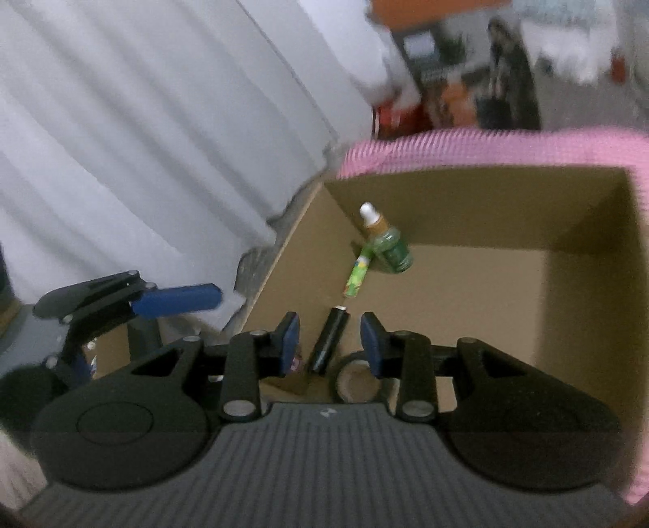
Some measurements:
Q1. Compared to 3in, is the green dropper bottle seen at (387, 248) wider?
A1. no

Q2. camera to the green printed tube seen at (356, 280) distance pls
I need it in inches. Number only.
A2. 14

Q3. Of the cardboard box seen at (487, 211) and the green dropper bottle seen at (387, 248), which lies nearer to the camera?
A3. cardboard box

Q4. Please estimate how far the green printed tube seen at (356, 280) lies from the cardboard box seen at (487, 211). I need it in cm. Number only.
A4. 17

